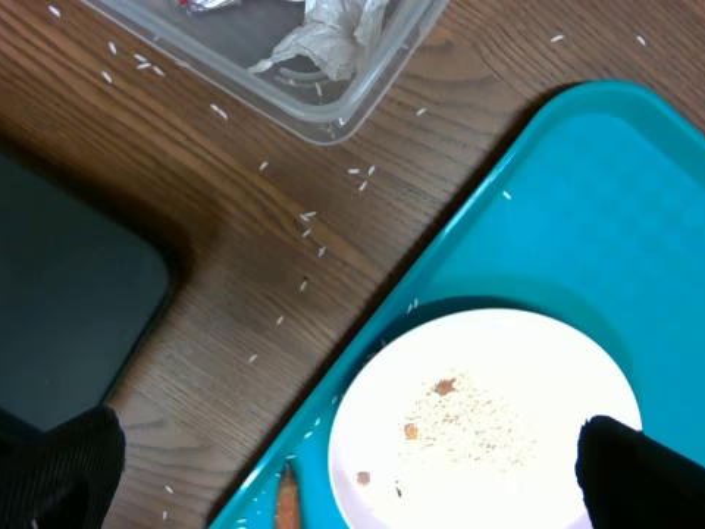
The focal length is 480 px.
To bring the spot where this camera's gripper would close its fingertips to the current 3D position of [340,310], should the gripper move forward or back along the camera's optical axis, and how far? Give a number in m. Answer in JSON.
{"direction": "forward", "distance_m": 0.192}

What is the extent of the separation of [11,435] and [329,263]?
227 mm

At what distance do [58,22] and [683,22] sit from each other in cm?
33.8

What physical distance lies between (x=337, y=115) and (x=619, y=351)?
22.1cm

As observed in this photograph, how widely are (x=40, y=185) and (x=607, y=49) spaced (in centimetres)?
32.1

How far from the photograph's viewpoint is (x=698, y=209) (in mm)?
274

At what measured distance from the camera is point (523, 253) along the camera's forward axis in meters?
0.278

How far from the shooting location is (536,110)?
0.266 metres

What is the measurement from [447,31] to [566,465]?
26.9 centimetres

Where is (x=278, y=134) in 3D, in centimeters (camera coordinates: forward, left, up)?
(26.6, 4.1, 7.2)

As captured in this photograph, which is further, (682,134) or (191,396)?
(191,396)

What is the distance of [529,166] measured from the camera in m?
0.268

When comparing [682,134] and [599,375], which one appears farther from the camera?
[599,375]

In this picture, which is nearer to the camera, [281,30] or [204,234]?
[281,30]

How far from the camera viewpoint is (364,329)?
27.4cm

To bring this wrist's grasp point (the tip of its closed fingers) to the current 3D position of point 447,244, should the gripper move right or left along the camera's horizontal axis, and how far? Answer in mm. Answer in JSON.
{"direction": "right", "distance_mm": 55}

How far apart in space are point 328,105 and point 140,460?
0.821 ft

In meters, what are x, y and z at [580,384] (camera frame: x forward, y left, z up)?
(0.286, -0.138, -0.072)

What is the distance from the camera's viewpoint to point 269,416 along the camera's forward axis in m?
0.300

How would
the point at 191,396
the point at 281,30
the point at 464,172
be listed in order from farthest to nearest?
the point at 191,396, the point at 464,172, the point at 281,30

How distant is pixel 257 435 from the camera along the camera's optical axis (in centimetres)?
30.2

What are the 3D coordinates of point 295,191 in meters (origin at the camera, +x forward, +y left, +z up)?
(0.272, 0.032, 0.041)

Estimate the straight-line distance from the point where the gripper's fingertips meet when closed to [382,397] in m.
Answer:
0.198

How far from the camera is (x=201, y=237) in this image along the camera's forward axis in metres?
0.277

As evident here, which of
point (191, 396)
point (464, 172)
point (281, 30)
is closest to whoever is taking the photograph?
point (281, 30)

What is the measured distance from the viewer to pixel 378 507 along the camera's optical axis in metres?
0.304

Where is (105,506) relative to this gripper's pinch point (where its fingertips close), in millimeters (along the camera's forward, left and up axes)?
(-5, 46, -12)
